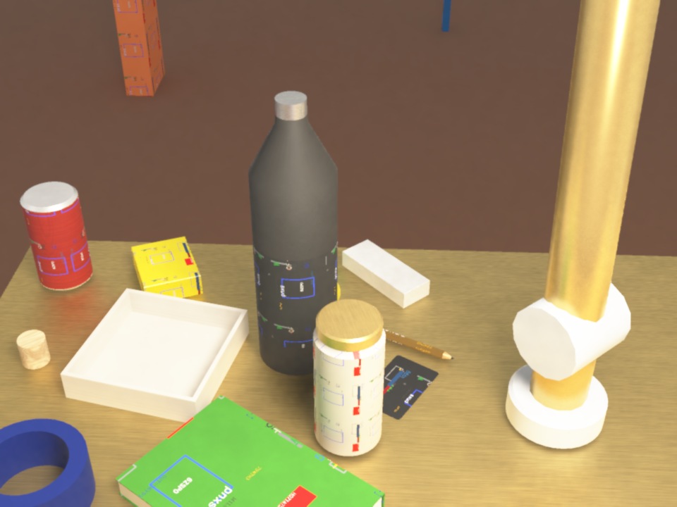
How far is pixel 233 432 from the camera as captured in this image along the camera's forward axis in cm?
86.5

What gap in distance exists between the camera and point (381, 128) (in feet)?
11.381

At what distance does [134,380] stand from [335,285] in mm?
242

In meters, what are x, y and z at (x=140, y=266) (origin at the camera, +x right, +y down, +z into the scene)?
(-0.243, 0.016, 1.079)

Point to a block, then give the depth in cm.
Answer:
(386,273), 107.9 cm

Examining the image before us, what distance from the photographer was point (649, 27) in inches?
26.05

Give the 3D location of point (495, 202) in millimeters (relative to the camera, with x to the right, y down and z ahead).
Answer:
(540, -176, 3020)

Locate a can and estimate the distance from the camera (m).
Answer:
[57, 235], 1.036 m

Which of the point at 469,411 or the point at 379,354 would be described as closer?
the point at 379,354

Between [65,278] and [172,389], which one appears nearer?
[172,389]

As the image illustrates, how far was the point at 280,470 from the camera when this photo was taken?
82.6 cm

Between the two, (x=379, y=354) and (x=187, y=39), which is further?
(x=187, y=39)

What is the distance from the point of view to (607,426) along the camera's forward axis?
902 millimetres

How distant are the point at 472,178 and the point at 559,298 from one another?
2.386m

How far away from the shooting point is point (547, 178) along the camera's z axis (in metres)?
3.154

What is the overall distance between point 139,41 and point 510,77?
159.4 cm

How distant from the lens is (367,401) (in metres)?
0.824

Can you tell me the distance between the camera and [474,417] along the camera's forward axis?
0.912m

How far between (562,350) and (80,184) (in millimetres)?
2585
